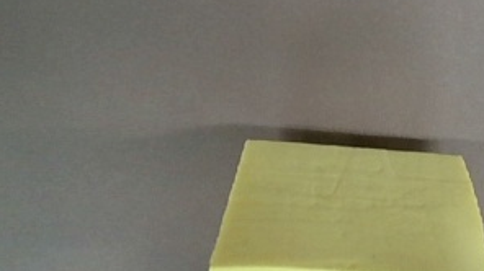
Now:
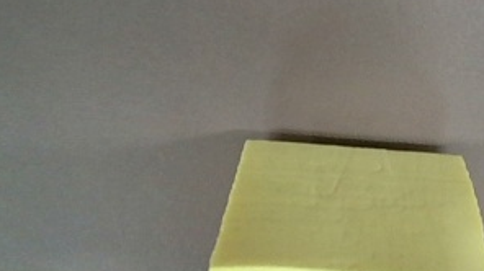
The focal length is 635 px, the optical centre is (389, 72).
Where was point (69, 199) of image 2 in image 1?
[59, 237]
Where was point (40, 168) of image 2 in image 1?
[33, 207]
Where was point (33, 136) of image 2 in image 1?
[30, 177]
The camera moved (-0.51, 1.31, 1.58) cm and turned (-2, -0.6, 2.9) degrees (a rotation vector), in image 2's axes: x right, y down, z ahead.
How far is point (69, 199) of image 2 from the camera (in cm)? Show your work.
In image 1: (59, 237)
Lens distortion: small
Corrected for the turn = (59, 237) rotated by (2, 0.6, -2.9) degrees = (78, 229)
Disparity in y = 229 - 199 = 30 px
Pixels from centre = 229 - 72 = 157 px
Depth = (focal length * move down - pixels from centre * move ahead) / disparity = (635 * 1.31 - 157 * 1.58) / 30 = (831.85 - 248.06) / 30 = 583.79 / 30 = 19.5 cm
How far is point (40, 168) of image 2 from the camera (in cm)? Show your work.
In image 1: (33, 207)
Lens distortion: small
Corrected for the turn = (33, 207) rotated by (2, 0.6, -2.9) degrees = (51, 201)
Disparity in y = 201 - 168 = 33 px
Pixels from centre = 201 - 72 = 129 px
Depth = (focal length * move down - pixels from centre * move ahead) / disparity = (635 * 1.31 - 129 * 1.58) / 33 = (831.85 - 203.82) / 33 = 628.03 / 33 = 19.0 cm
